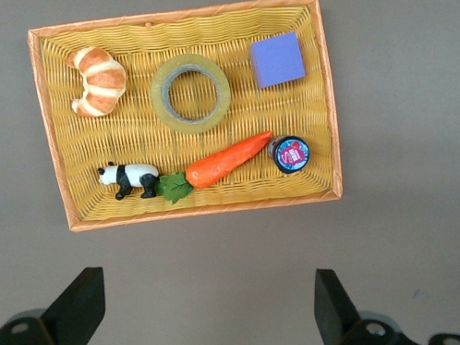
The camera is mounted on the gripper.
(1) If a strip of tape covers one side edge of the picture far enough to hide the tape at x=185, y=63 but not the purple cube at x=277, y=60, which edge is it on: left or right?
Solution: Left
(2) If we want the tape at x=185, y=63 and the croissant at x=102, y=72 less likely to touch, which way should the croissant at x=102, y=72 be nudged sideways in the picture, left or right?
Solution: Left
(3) If one person said the croissant at x=102, y=72 is left of the carrot at x=209, y=169 and another said the carrot at x=209, y=169 is left of the croissant at x=102, y=72, which claim would be right, the second claim or the first claim?
Solution: The first claim
